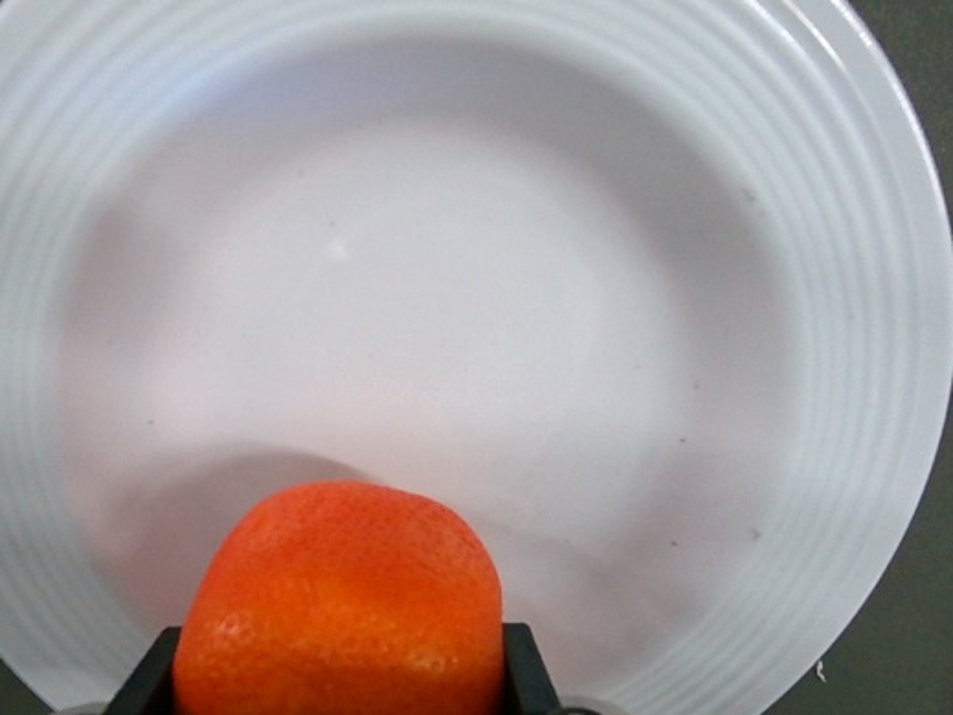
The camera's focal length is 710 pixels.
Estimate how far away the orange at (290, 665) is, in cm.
12.8
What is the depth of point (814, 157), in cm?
13.5
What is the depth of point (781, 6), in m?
0.13
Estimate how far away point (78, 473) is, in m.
0.16
